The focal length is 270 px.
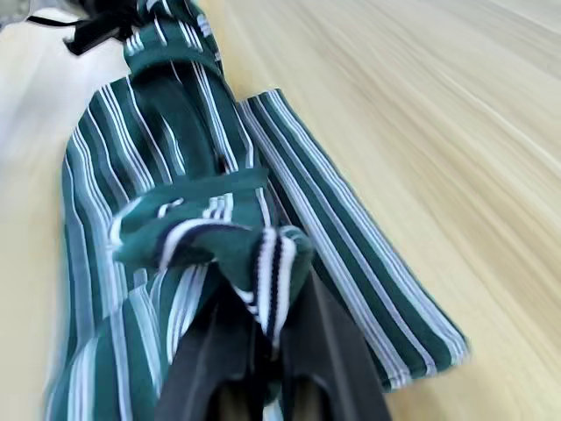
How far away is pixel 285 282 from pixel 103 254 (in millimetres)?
170

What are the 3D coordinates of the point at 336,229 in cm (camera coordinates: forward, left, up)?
(19.2, -4.0, -0.3)

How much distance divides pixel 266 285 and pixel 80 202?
0.721 feet

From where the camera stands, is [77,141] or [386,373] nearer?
[386,373]

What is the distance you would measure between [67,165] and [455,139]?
354 millimetres

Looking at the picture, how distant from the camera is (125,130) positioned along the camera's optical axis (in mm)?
237

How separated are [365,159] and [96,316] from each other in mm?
230

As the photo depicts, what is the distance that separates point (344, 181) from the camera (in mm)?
218

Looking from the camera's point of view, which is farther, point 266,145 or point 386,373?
point 266,145

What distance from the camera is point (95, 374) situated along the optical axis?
135mm

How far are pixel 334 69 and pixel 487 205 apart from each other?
0.235 meters

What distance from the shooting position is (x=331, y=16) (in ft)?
1.351

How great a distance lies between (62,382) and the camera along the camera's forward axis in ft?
0.463

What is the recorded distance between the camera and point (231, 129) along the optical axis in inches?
9.25

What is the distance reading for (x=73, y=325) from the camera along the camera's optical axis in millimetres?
162

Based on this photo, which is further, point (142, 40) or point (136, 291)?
point (142, 40)

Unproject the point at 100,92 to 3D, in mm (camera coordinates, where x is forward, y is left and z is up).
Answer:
(248, 168, 124)

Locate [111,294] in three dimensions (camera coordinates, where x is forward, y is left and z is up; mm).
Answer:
(164, 104, -43)

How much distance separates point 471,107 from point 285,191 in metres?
0.215

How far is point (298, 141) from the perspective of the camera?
0.246 metres

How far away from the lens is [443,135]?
0.814ft
